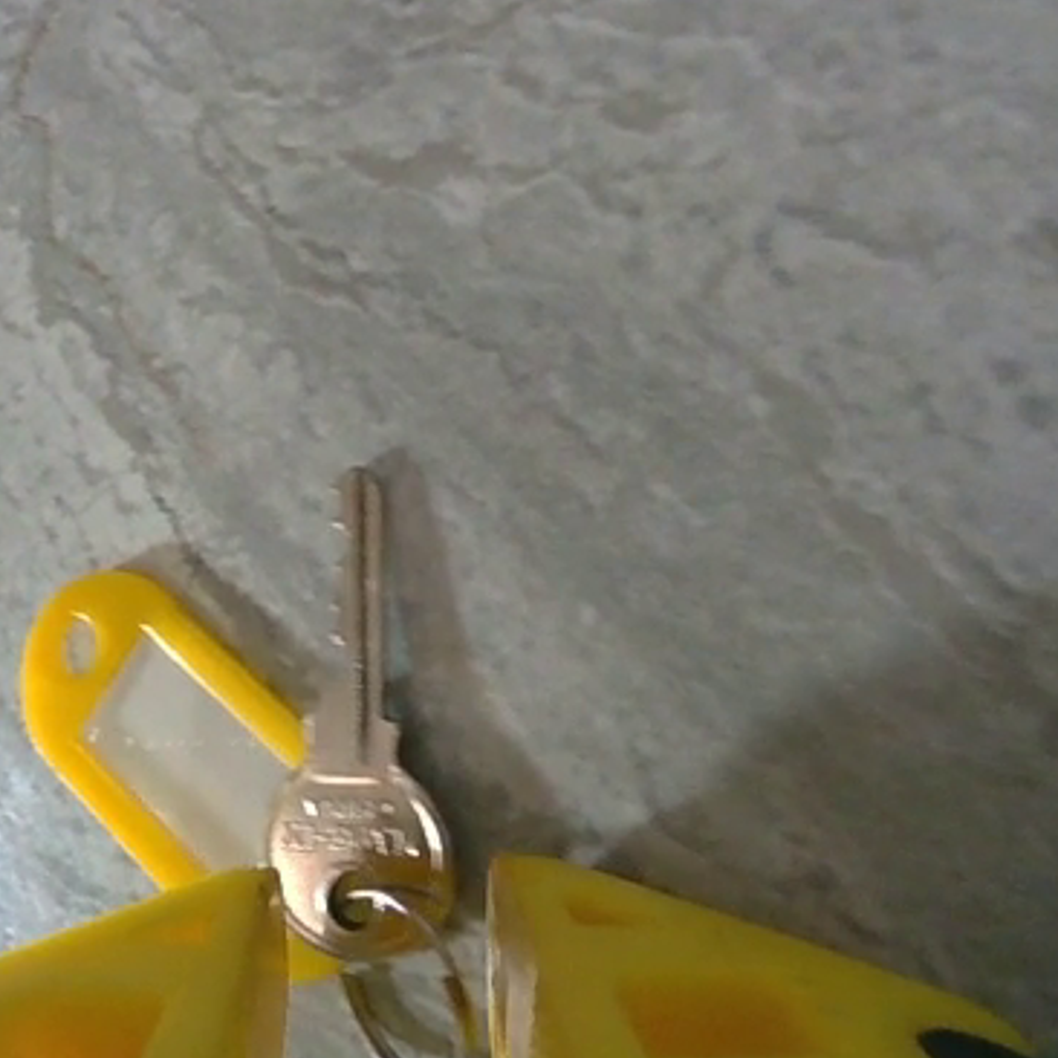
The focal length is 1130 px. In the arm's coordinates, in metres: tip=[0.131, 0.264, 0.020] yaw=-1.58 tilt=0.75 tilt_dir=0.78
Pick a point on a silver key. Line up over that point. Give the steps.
Silver key: pixel (357, 822)
Where the gripper would land: (404, 909)
Offset right in the image ≈ -0.005 m
Offset up in the image ≈ 0.007 m
Image right, in the arm's axes = (cos(yaw), sin(yaw)) = (cos(-1.58), sin(-1.58)) = (-0.009, -1.000)
Image up, in the arm's axes = (-sin(yaw), cos(yaw)) = (1.000, -0.009)
Move = offset right · image right + offset up · image up = -0.005 · (-0.009, -1.000) + 0.007 · (1.000, -0.009) = (0.007, 0.005) m
Target = tip + move = (0.131, 0.264) + (0.007, 0.005) = (0.138, 0.269) m
Distance to move = √(0.007² + 0.005²) = 0.009 m
Lined up before moving (within 0.02 m)? 0.009 < 0.02, so yes
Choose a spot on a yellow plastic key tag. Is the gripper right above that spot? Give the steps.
Yellow plastic key tag: pixel (157, 727)
Where the gripper would land: (404, 909)
Offset right in the image ≈ -0.030 m
Offset up in the image ≈ 0.013 m
Image right, in the arm's axes = (cos(yaw), sin(yaw)) = (cos(-1.58), sin(-1.58)) = (-0.009, -1.000)
Image up, in the arm's axes = (-sin(yaw), cos(yaw)) = (1.000, -0.009)
Move = offset right · image right + offset up · image up = -0.030 · (-0.009, -1.000) + 0.013 · (1.000, -0.009) = (0.013, 0.030) m
Target = tip + move = (0.131, 0.264) + (0.013, 0.030) = (0.144, 0.294) m
Distance to move = √(0.013² + 0.030²) = 0.033 m
Lined up (within 0.02 m)? 0.033 ≥ 0.02, so no
